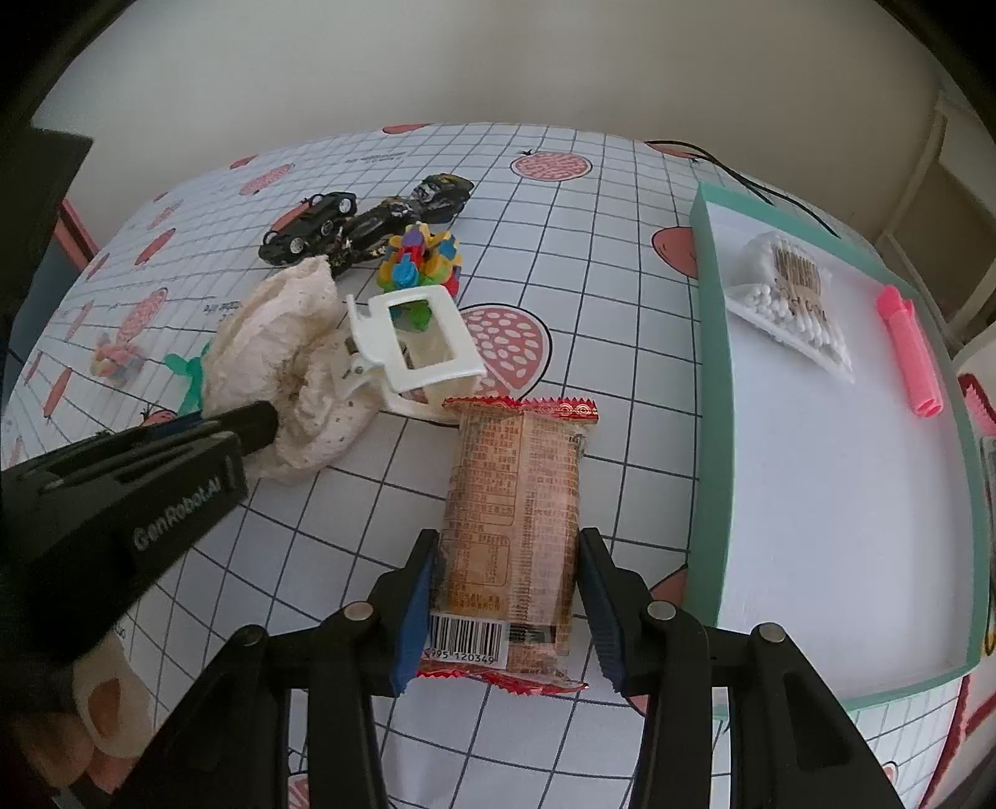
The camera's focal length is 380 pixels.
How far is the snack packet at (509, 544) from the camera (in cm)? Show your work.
Physical span: about 3.8 cm
Edge pixels: (440, 541), (575, 547)
Apparent span = sqrt((575 - 440)^2 + (547 - 541)^2) = 135 px
Distance from the camera = focal length * physical span / apparent span = 380 * 3.8 / 135 = 10.7 cm
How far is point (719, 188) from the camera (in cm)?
18.9
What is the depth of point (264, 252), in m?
0.18
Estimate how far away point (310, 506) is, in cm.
13.6
